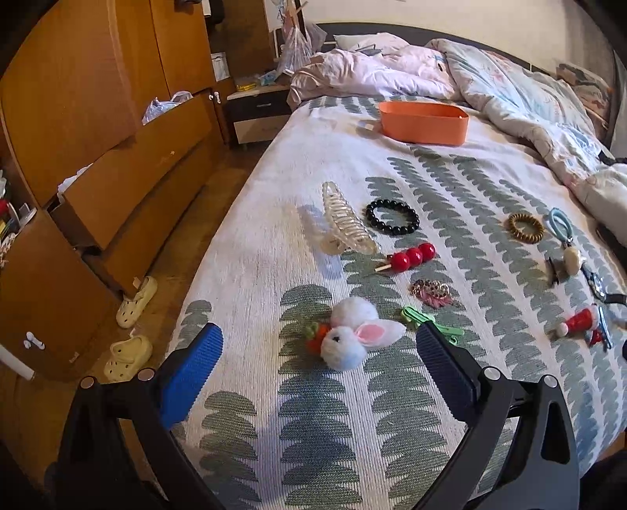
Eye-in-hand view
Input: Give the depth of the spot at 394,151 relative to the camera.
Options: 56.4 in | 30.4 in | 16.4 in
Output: 16.4 in
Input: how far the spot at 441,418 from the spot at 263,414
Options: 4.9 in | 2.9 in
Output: 4.9 in
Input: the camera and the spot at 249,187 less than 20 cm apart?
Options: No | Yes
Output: No
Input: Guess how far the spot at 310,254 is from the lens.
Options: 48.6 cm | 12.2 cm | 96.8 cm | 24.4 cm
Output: 24.4 cm
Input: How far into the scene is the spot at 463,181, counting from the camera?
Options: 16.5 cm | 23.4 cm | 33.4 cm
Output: 33.4 cm
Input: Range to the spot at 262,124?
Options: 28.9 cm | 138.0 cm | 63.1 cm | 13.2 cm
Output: 138.0 cm
